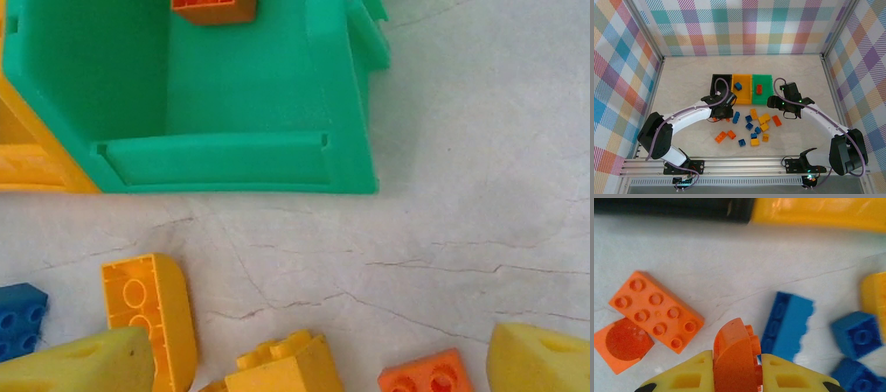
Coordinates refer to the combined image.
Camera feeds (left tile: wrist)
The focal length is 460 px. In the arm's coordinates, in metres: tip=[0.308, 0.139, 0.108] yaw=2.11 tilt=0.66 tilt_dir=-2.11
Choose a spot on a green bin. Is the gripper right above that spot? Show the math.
Green bin: pixel (235, 145)
Going straight down, the gripper lands at: (400, 288)
Error right in the picture ≈ -0.048 m
Error up in the picture ≈ 0.053 m
Picture right, in the arm's axes = (cos(yaw), sin(yaw)) = (cos(2.11), sin(2.11)) = (-0.513, 0.858)
Picture up, in the arm's axes = (-sin(yaw), cos(yaw)) = (-0.858, -0.513)
Move = error right × picture right + error up × picture up = -0.048 × (-0.513, 0.858) + 0.053 × (-0.858, -0.513) = (-0.021, -0.068) m
Goal = tip + move = (0.308, 0.139) + (-0.021, -0.068) = (0.287, 0.071) m
Distance to move = √((-0.021)² + (-0.068)²) = 0.071 m
Lined up (within 0.02 m)? 0.071 ≥ 0.02, so no
